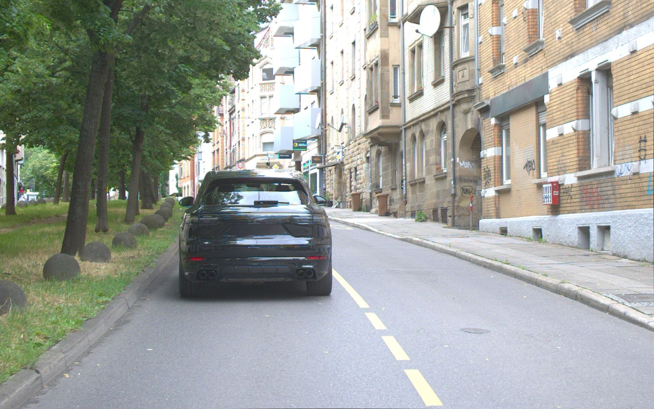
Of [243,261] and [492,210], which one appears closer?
[243,261]

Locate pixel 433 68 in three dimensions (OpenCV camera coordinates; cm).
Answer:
(385, -465, 4142)

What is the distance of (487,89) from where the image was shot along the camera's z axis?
110 feet

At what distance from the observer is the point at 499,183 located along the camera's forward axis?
1262 inches

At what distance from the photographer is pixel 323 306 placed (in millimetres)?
14386

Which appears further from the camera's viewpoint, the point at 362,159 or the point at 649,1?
the point at 362,159

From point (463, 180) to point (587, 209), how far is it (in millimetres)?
12204

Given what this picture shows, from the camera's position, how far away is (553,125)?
90.8 feet

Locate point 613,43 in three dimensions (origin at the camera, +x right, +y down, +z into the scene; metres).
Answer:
(5.54, -2.98, 22.38)

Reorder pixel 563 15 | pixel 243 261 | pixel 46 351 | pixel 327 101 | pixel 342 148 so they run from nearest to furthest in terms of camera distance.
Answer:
pixel 46 351, pixel 243 261, pixel 563 15, pixel 342 148, pixel 327 101

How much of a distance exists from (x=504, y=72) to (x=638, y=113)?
10373 mm

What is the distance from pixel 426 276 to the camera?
62.3 ft

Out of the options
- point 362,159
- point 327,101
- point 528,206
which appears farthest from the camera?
point 327,101

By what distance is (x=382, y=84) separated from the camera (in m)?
48.2

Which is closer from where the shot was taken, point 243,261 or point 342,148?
point 243,261

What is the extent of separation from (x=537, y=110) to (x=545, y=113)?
80cm

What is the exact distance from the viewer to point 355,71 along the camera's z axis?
6220 centimetres

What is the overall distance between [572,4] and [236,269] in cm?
1384

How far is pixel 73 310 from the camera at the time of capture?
12332mm

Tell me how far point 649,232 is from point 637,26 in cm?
373

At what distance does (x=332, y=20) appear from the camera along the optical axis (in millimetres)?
70289

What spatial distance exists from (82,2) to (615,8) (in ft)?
35.6

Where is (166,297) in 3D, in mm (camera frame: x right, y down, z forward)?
(-2094, 1277, 15402)
